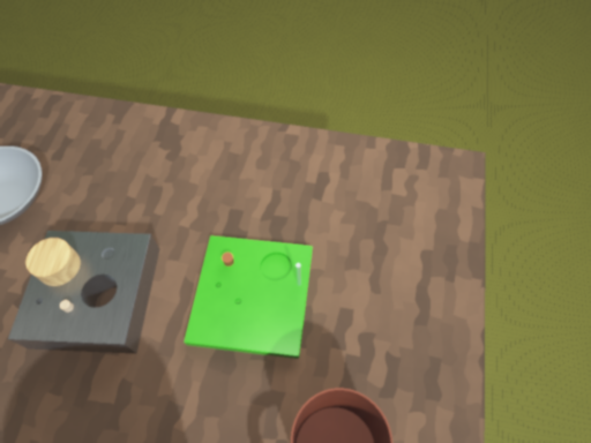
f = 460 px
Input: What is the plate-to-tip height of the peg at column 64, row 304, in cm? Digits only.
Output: 0.8
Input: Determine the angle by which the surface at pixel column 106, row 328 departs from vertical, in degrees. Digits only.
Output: 90
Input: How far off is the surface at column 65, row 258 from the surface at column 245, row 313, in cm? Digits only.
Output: 17.6
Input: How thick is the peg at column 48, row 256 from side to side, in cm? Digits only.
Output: 4.0
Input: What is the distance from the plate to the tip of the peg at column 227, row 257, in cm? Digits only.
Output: 1.0
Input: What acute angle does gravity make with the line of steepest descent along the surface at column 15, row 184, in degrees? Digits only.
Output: 89
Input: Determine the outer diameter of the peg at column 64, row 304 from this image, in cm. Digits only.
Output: 0.9
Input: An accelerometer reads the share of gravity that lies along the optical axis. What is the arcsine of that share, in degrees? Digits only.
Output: 60
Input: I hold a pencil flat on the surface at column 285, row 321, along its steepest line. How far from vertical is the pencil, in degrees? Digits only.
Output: 90
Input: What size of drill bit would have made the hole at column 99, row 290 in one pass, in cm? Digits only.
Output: 3.4
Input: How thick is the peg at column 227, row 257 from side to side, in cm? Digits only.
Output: 1.2
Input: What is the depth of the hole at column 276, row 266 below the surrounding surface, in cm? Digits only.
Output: 0.7
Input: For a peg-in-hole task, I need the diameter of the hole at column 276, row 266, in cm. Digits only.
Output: 3.3
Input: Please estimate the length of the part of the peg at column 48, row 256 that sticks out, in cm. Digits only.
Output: 2.3
